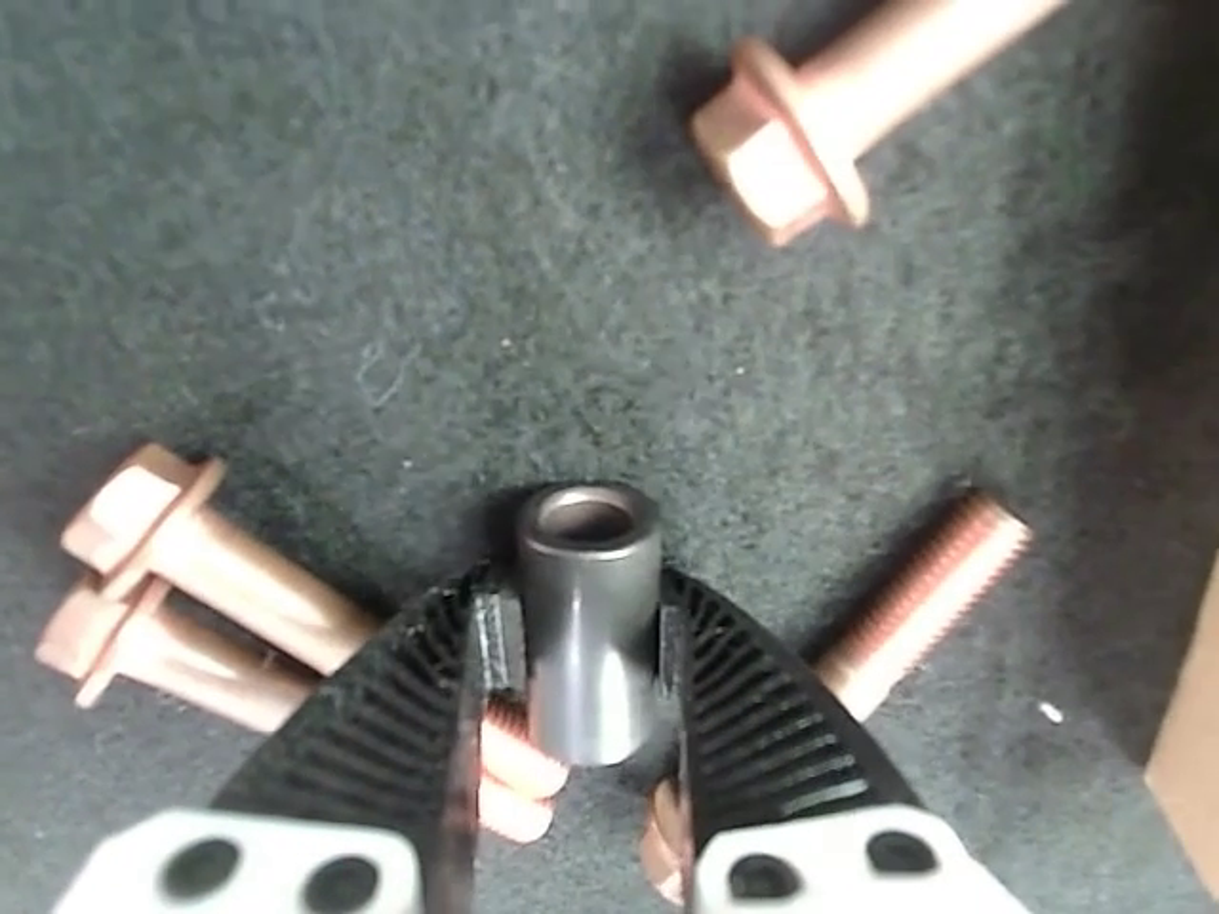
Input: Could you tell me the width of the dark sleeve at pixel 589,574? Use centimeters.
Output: 1.8 cm
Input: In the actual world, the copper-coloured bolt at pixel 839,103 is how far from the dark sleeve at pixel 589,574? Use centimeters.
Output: 6.3 cm
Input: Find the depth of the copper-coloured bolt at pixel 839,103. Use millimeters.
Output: 96 mm
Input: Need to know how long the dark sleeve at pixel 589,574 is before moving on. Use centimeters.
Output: 4.0 cm
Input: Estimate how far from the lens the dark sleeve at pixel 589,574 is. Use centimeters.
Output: 11.1 cm
